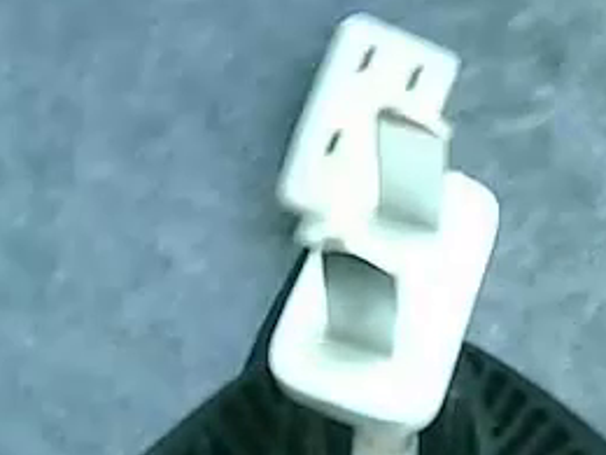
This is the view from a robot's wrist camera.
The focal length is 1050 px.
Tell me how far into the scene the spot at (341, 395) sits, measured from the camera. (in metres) Estimated at 0.115 m.
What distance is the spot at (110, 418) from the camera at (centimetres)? Somewhere near 27.9 cm.
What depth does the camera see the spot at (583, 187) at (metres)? It's about 0.266 m away.
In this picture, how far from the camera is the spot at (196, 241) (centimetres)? 27.1 cm from the camera.
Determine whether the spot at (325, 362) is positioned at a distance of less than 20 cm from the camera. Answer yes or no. Yes.
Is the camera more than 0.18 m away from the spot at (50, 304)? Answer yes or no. Yes.
